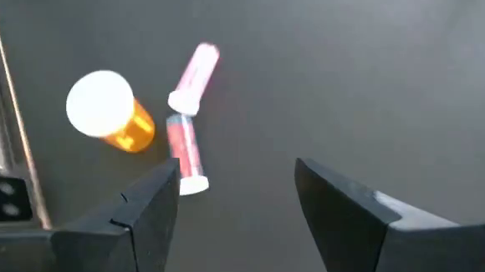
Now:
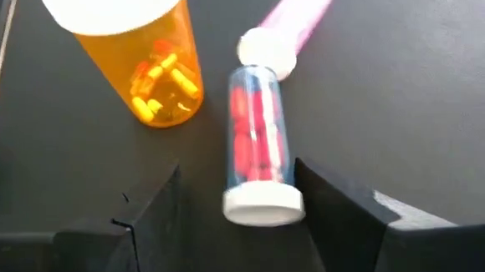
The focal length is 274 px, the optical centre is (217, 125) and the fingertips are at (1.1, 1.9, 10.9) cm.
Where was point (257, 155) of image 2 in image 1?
[186, 162]
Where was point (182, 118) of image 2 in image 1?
[145, 143]
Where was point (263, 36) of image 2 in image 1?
[179, 95]
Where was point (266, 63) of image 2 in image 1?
[183, 112]
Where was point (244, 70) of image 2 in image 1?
[174, 116]
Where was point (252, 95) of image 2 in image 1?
[180, 131]
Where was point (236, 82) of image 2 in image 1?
[170, 122]
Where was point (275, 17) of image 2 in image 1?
[184, 83]
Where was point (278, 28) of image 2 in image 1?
[186, 91]
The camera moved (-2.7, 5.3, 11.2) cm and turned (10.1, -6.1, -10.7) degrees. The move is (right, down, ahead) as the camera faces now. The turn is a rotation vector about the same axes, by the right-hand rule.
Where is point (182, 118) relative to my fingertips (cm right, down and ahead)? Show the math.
Same point in image 1: (145, 143)
Lens distortion: small
Corrected for the turn = (145, 143) rotated by (-10.1, 6.1, 10.7) degrees = (167, 180)
Parallax in y = 180 - 118 = 62 px
Pixels from centre = 180 - 125 = 55 px
Depth = (focal length × move down - pixels from centre × move ahead) / parallax = (274 × 5.3 - 55 × 11.2) / 62 = (1452.2 - 616) / 62 = 836.2 / 62 = 13.5 cm
Right of the camera = (x - centre x) × depth / focal length = (182 - 217) × 13.5 / 274 = -1.7 cm
Down from the camera = (y - centre y) × depth / focal length = (118 - 125) × 13.5 / 274 = -0.3 cm
From the fingertips = (right, down, depth) - fingertips = (-1.7, -0.3, 13.5) - (1.1, 1.9, 10.9) = (-2.8, -2.2, 2.6) cm
Between the fingers? no
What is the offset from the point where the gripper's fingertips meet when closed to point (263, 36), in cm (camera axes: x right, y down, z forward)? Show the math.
Same point in image 1: (179, 95)
Lens distortion: small
Corrected for the turn = (179, 95) rotated by (-10.1, 6.1, 10.7) degrees = (210, 140)
Parallax in y = 140 - 36 = 104 px
Pixels from centre = 140 - 125 = 15 px
Depth = (focal length × move down - pixels from centre × move ahead) / parallax = (274 × 5.3 - 15 × 11.2) / 104 = (1452.2 - 168) / 104 = 1284.2 / 104 = 12.3 cm
Right of the camera = (x - centre x) × depth / focal length = (263 - 217) × 12.3 / 274 = 2.1 cm
Down from the camera = (y - centre y) × depth / focal length = (36 - 125) × 12.3 / 274 = -4.0 cm
From the fingertips = (right, down, depth) - fingertips = (2.1, -4.0, 12.3) - (1.1, 1.9, 10.9) = (1.0, -5.9, 1.4) cm
Between the fingers? no
